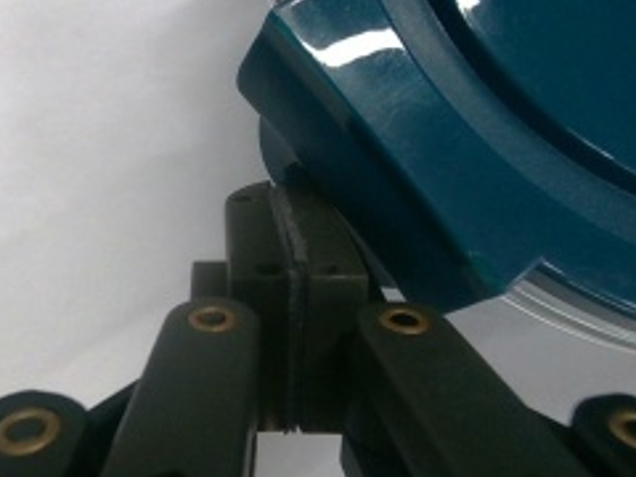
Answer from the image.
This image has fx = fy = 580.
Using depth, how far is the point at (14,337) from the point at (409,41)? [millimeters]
Roughly 100 millimeters
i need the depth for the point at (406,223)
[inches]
Roughly 3.6 inches
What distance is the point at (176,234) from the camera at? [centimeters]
Roughly 13.5 centimeters
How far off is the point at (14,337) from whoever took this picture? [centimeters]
Roughly 11.8 centimeters
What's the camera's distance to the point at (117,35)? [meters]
Roughly 0.144 meters
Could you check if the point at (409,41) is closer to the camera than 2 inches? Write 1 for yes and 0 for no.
0
